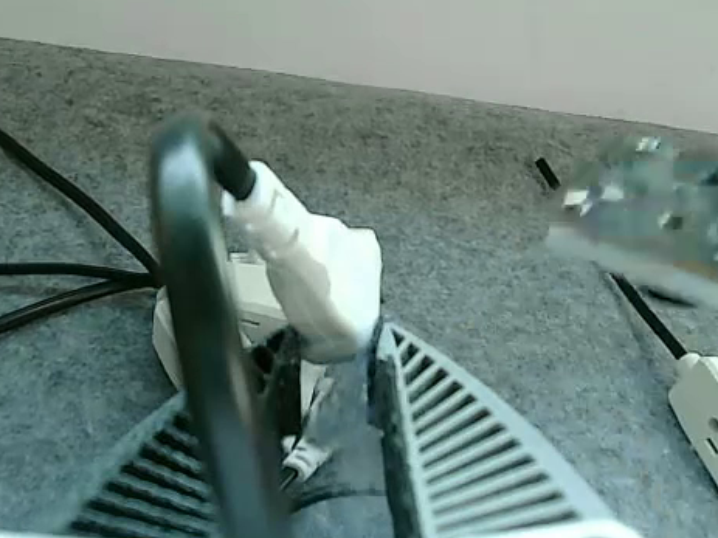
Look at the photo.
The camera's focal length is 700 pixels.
From where this photo was taken, how far away is the spot at pixel 619,313? In cm, please.
~31.5 cm
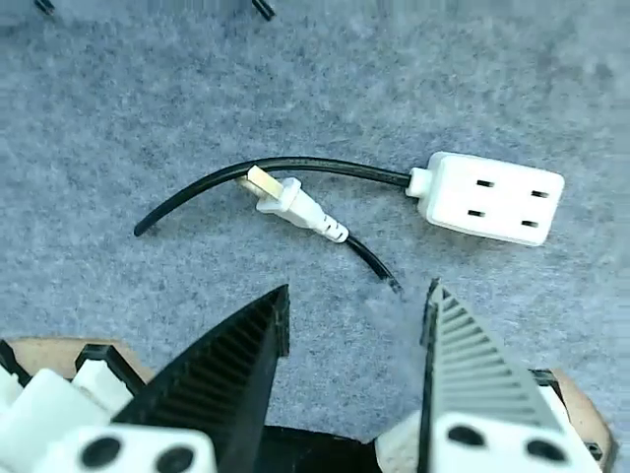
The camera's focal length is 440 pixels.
From where this photo was taken, how far away is the spot at pixel 240,90? In cm, please.
~17.9 cm
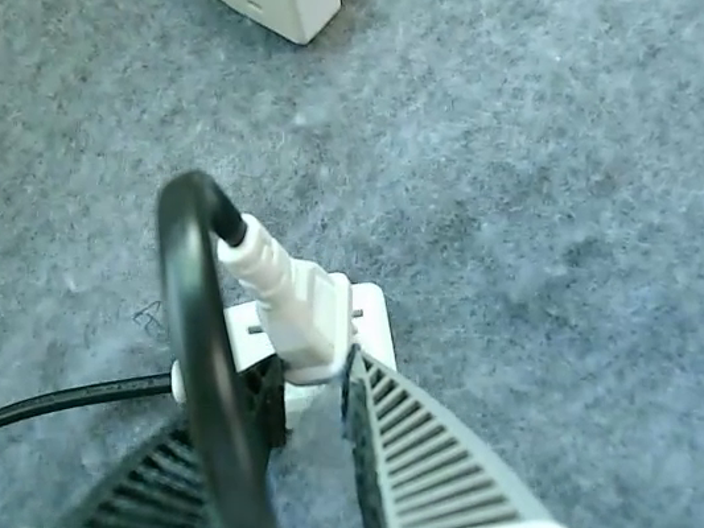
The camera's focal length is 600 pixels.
From where this photo was taken, how far away is the plug at pixel 303,317? In cm, please.
~11.9 cm
